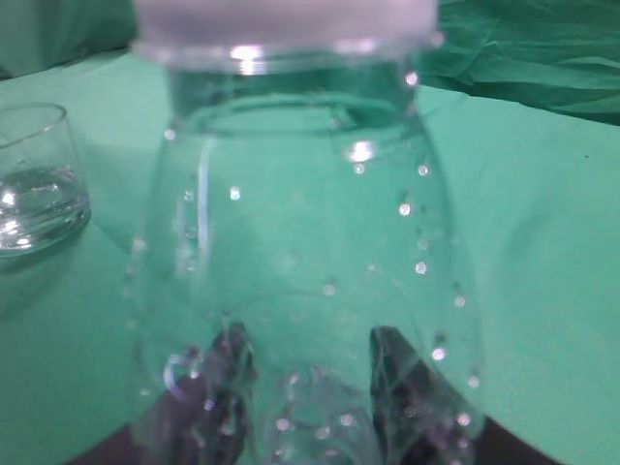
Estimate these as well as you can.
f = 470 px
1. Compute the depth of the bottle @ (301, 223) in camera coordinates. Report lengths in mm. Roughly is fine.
approximately 313 millimeters
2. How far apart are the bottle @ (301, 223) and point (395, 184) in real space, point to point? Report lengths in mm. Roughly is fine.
approximately 85 millimeters
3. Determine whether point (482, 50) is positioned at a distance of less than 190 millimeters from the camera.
no
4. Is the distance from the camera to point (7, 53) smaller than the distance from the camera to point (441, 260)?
no
